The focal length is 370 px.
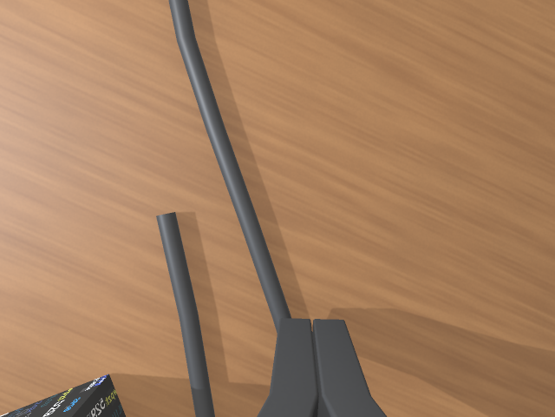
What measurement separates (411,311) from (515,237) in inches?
1.79

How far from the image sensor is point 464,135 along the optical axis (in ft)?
0.423

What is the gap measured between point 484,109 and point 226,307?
0.370ft

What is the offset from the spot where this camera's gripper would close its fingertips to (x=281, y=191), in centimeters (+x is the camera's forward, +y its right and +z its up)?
(1.1, -0.9, 4.5)

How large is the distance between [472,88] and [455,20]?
24 mm

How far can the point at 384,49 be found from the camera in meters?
0.127

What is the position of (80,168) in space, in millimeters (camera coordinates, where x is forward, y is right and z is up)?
(122, -65, 13)

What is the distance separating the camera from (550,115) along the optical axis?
130 millimetres

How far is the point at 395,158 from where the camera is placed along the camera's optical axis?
128 mm

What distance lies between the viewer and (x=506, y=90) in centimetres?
12.9

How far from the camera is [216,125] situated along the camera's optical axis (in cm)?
11.8

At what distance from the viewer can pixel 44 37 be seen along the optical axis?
12.1 centimetres

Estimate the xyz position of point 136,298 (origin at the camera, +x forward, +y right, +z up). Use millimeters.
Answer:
(124, -47, -30)

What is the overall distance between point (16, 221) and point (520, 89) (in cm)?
17.8

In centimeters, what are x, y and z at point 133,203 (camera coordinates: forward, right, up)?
(12.3, -4.8, 0.2)

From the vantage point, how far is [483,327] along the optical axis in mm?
130

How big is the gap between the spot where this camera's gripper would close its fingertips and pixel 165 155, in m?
0.075

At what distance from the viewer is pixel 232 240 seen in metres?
0.125

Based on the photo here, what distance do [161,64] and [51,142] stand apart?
0.045m
